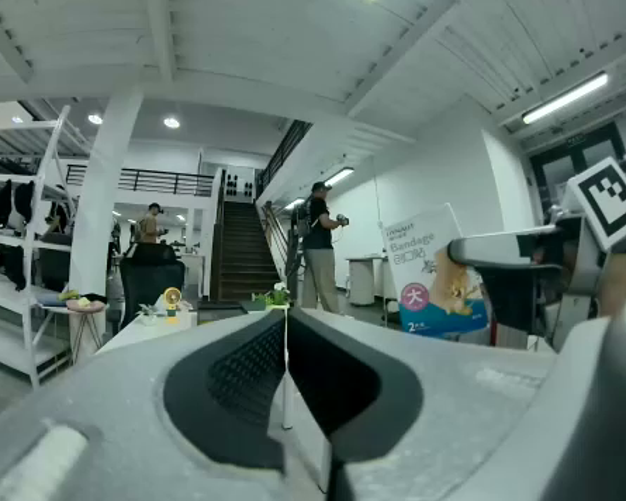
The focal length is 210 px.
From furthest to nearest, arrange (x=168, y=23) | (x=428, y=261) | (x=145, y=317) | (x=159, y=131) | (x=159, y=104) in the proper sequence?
(x=159, y=131)
(x=159, y=104)
(x=168, y=23)
(x=145, y=317)
(x=428, y=261)

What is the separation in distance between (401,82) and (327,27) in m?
1.08

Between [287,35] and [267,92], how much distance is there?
2.182 feet

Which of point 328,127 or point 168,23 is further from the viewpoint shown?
point 328,127

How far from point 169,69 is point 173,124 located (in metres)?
5.87

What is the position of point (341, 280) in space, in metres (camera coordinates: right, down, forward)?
(0.607, 0.659, 4.684)

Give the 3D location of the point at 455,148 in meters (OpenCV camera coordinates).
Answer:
(1.846, -1.201, 2.269)

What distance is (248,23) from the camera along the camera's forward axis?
1.06m

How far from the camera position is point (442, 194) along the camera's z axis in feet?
8.32

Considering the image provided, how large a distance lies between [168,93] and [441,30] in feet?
8.46

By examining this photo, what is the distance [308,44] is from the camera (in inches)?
53.04

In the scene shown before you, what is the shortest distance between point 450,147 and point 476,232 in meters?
1.12

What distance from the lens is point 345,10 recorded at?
1.01 metres

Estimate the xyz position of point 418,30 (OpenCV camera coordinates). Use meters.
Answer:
(0.947, -1.720, 1.091)

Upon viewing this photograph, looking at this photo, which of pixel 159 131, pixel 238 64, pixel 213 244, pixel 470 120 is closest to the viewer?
pixel 238 64

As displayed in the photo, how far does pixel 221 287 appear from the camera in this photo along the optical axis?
142.26 inches

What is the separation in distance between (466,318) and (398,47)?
2.23 meters

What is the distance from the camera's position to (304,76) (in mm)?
1750

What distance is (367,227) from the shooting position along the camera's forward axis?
12.725 ft

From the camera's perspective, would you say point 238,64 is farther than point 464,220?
No

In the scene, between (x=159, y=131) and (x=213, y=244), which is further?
(x=159, y=131)

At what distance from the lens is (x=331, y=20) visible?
3.633ft

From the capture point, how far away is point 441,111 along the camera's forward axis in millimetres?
2302
